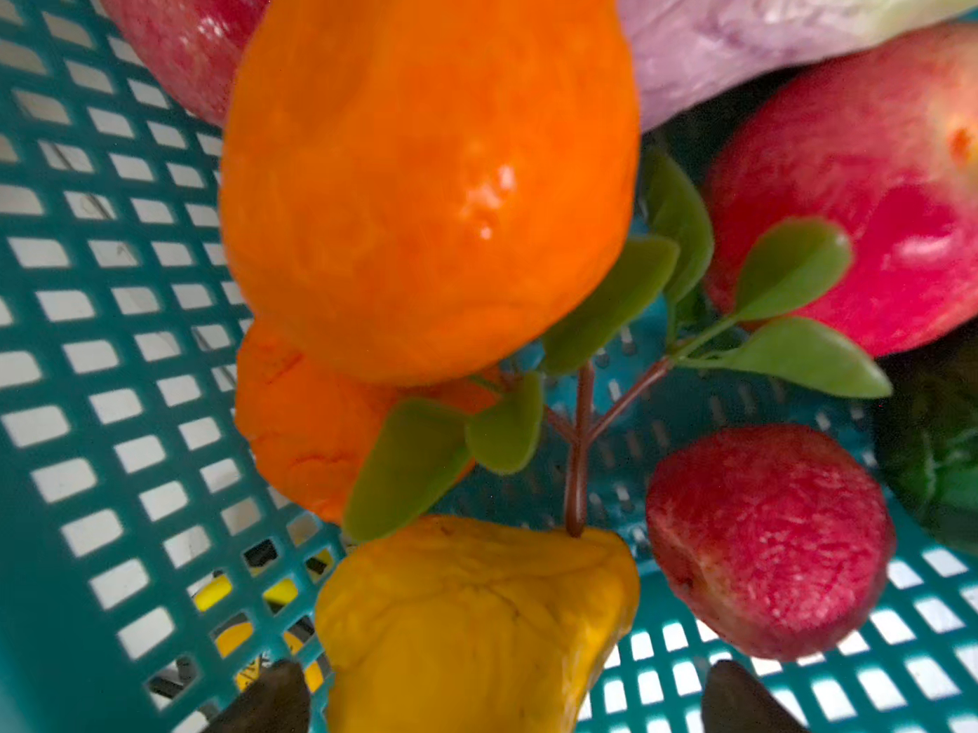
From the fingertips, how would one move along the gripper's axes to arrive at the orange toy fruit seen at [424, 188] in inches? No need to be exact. Left 0 in / up 3 in / forward 0 in.
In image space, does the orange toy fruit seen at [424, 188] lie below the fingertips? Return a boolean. False.
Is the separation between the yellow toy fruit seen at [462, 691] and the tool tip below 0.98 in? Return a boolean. True
